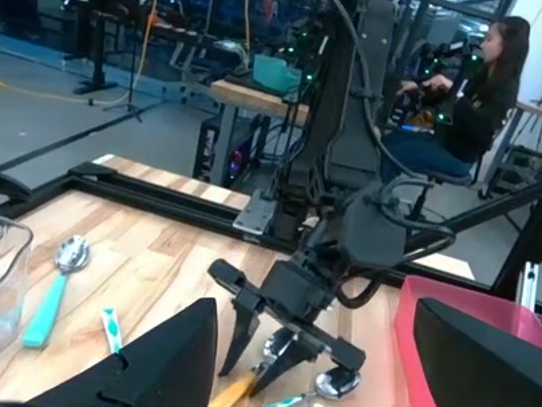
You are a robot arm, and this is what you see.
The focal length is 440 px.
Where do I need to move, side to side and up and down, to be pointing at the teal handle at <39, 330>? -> Left: 24.6 cm, down: 17.0 cm
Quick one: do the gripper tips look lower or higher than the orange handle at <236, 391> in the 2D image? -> Higher
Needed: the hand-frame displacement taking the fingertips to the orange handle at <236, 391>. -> Left: 5.2 cm, down: 22.8 cm, forward: 25.5 cm
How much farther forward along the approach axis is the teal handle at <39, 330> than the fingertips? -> 27.2 cm
